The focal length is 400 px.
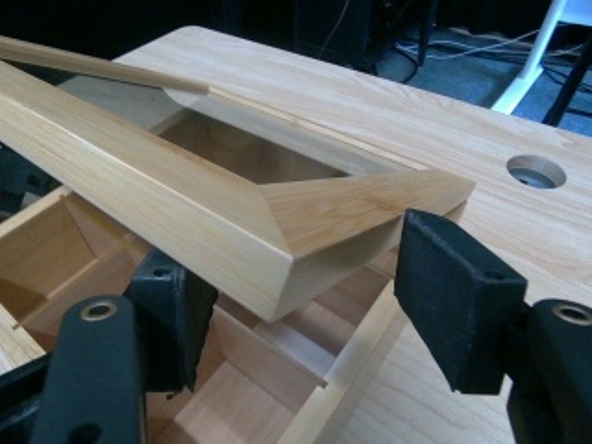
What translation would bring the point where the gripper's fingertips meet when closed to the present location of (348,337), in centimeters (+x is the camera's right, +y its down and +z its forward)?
(3.3, 6.9, 15.2)

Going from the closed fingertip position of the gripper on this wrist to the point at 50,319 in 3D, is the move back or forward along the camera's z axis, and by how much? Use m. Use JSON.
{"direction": "forward", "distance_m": 0.097}

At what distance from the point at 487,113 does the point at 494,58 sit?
1.601 m

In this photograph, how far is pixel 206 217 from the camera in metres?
0.075

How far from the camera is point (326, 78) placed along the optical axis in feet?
1.691

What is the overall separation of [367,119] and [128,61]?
355 mm

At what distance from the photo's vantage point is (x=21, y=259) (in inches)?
9.93

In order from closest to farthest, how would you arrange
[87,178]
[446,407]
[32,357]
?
[87,178], [32,357], [446,407]

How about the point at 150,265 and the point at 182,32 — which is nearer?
the point at 150,265

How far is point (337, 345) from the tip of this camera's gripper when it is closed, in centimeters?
16.8

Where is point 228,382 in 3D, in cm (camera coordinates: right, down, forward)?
(-4.2, 9.9, 24.6)

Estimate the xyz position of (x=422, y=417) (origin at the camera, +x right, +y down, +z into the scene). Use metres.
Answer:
(0.073, 0.114, 0.239)

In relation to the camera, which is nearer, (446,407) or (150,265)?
(150,265)

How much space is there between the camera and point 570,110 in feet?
4.157

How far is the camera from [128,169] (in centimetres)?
8.3

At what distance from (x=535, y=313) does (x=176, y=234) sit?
66 millimetres

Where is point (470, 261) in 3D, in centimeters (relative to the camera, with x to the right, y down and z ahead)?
(3.2, 0.7, 7.7)

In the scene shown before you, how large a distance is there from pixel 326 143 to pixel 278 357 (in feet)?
0.526

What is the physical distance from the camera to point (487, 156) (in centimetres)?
40.5

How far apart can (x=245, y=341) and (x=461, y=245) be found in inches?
5.76

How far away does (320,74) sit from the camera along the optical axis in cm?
52.3

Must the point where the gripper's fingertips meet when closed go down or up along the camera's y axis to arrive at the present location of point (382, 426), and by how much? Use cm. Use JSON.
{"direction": "down", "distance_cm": 11.1}

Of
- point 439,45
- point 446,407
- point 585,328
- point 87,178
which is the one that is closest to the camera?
point 585,328

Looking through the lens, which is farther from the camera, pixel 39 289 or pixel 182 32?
pixel 182 32

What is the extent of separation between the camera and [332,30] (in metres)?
1.577

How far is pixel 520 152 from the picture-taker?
1.340 ft

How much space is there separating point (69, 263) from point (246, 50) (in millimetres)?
414
